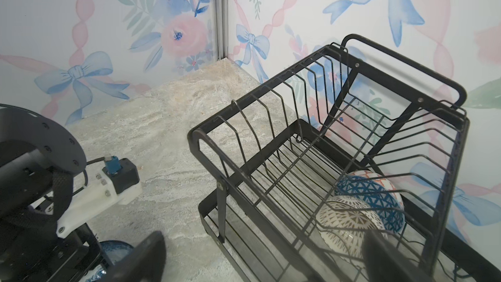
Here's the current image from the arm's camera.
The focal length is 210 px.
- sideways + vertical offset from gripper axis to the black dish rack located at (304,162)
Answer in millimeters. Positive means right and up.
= +95, -198
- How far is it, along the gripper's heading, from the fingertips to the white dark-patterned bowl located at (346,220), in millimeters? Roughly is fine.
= 197
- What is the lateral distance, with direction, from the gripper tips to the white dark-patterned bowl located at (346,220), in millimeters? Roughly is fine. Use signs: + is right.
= +150
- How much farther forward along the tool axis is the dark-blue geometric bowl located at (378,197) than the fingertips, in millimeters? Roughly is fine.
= 180
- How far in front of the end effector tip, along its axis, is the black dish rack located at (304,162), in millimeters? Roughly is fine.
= 319
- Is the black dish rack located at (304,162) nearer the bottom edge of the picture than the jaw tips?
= no
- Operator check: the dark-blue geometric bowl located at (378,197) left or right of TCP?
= right
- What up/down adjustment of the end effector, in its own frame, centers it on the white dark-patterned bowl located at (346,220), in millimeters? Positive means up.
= -226
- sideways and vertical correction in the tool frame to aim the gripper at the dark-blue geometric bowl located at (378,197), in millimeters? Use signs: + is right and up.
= +184, -159
